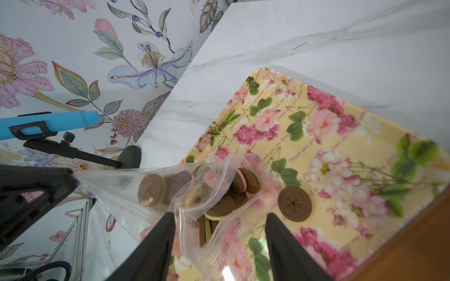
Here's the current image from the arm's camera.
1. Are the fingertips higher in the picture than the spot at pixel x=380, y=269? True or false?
True
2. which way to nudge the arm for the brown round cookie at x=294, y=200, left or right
Right
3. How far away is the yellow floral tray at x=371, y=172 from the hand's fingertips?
5.3 in
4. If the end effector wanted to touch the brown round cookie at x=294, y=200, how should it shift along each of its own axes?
Right: 2.8 in, down: 1.3 in, forward: 1.8 in
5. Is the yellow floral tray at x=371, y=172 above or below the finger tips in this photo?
Above
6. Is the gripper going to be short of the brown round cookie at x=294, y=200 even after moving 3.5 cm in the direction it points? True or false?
True
